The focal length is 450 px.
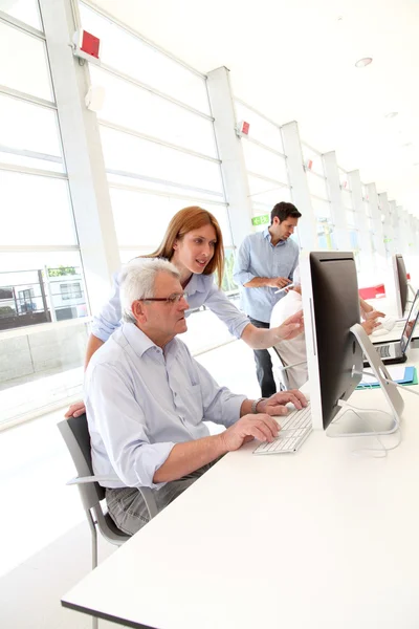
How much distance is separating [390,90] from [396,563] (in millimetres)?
10363

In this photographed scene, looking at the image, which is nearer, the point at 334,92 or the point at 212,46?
the point at 212,46

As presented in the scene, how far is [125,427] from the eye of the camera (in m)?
1.19

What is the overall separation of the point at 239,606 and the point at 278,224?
3155 millimetres

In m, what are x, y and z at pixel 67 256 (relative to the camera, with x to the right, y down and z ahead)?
(-1.58, -0.65, 4.99)

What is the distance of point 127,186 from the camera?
18.5 ft

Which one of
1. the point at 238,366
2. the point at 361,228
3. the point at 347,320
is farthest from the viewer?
the point at 361,228

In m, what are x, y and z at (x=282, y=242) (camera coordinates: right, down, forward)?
(0.61, -0.60, 3.77)

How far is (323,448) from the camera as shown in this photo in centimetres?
115

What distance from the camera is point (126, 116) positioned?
5.84m

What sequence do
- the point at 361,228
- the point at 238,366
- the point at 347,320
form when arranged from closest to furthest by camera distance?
the point at 347,320, the point at 238,366, the point at 361,228

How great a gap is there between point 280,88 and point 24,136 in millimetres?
5165

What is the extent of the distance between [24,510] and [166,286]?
184 cm

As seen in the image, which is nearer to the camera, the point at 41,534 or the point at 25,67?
the point at 41,534

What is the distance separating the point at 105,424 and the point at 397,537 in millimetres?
760

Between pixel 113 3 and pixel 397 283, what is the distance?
4.71 meters

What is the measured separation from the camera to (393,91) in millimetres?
9203

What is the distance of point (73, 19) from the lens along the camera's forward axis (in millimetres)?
4668

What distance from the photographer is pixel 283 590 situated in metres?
0.64

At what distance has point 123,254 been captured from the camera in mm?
5672

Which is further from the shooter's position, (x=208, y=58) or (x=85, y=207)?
(x=208, y=58)

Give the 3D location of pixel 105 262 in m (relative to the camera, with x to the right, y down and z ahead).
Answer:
(-1.12, -0.56, 4.81)

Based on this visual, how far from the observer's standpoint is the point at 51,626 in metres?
1.55
